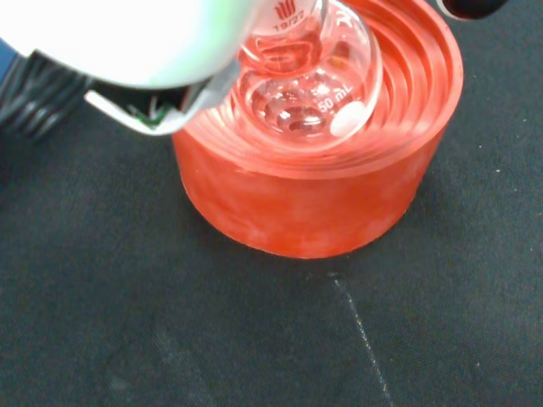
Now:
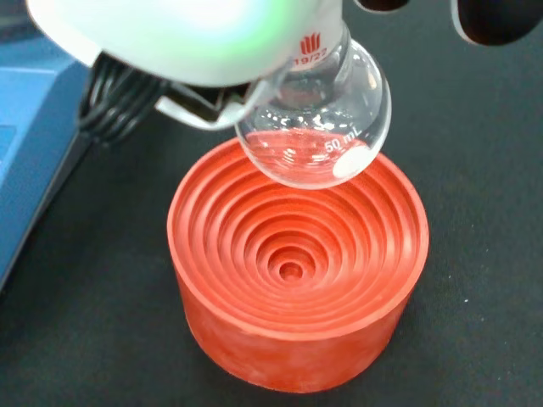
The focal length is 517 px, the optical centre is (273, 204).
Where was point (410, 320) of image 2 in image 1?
[432, 190]
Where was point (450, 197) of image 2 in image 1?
[488, 64]
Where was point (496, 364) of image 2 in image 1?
[528, 236]
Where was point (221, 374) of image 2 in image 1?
[220, 236]
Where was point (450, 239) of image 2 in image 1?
[484, 108]
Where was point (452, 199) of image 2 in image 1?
[489, 66]
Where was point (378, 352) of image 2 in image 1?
[394, 217]
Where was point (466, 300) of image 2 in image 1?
[498, 170]
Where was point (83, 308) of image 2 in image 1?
[72, 166]
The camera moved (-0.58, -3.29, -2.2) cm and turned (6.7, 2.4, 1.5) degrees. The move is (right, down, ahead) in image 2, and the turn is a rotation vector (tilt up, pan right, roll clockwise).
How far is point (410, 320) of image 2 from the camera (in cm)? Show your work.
In image 1: (432, 190)
Lens distortion: small
With the camera's turn undone = (432, 190) rotated by (-6.7, -2.4, -1.5) degrees = (409, 247)
Shift in y = 247 - 320 = -73 px
Pixels from centre = 247 - 204 = 43 px
Depth = (focal length * move down - pixels from centre * move ahead) / shift = (517 * (-3.29) - 43 * (-2.2)) / (-73) = (-1700.93 - (-94.6)) / (-73) = -1606.33 / (-73) = 22.0 cm
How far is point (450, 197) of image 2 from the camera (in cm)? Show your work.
In image 1: (488, 64)
Lens distortion: small
With the camera's turn undone = (488, 64) rotated by (-6.7, -2.4, -1.5) degrees = (455, 124)
Shift in y = 124 - 197 = -73 px
Pixels from centre = 124 - 204 = -80 px
Depth = (focal length * move down - pixels from centre * move ahead) / shift = (517 * (-3.29) - (-80) * (-2.2)) / (-73) = (-1700.93 - 176) / (-73) = -1876.93 / (-73) = 25.7 cm
